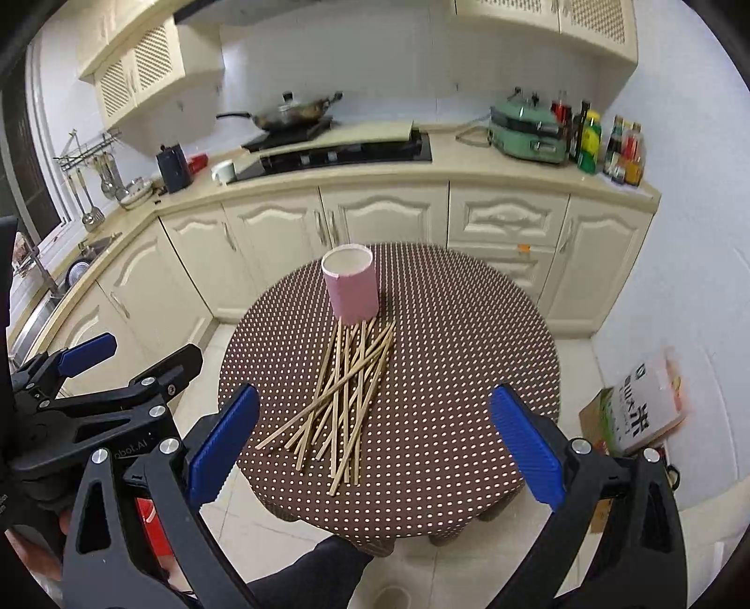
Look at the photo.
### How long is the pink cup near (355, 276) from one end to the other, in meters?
0.127 m, roughly.

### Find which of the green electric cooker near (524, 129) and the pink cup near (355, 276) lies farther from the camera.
The green electric cooker is farther.

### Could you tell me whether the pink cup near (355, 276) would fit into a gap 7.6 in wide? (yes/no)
Yes

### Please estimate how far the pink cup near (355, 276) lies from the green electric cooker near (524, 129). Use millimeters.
The distance is about 783 mm.

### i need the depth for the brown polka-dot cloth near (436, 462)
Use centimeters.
About 30.7 cm from the camera.

